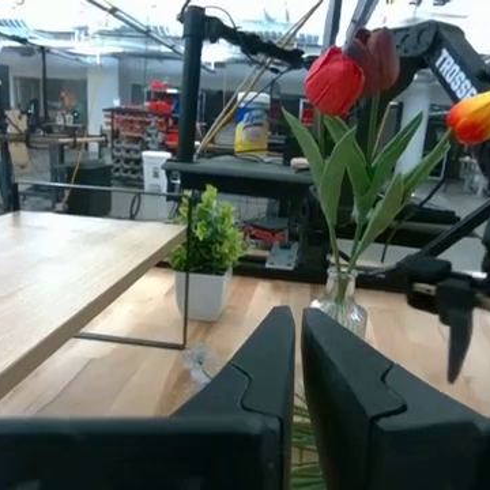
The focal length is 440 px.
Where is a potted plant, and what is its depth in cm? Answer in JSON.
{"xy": [217, 244], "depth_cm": 59.4}
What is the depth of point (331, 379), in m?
0.076
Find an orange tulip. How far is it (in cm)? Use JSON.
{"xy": [482, 115], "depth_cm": 33.0}
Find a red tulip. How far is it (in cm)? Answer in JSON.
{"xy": [334, 79], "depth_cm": 30.9}
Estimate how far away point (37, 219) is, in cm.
49.2
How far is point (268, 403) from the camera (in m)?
0.061
